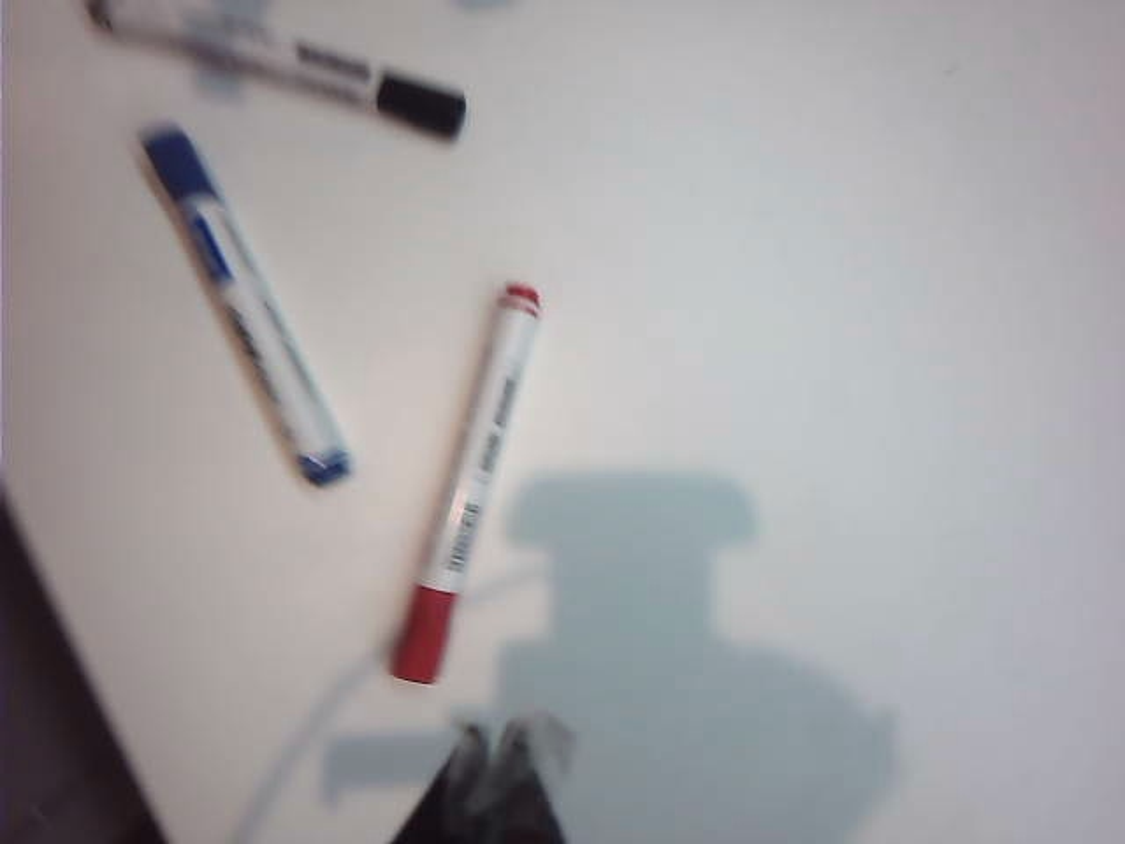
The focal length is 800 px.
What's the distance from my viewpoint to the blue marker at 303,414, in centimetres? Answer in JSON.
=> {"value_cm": 28.1}
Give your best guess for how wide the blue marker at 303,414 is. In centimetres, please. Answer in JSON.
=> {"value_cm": 1.6}
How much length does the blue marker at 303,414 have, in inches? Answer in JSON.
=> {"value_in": 5.7}
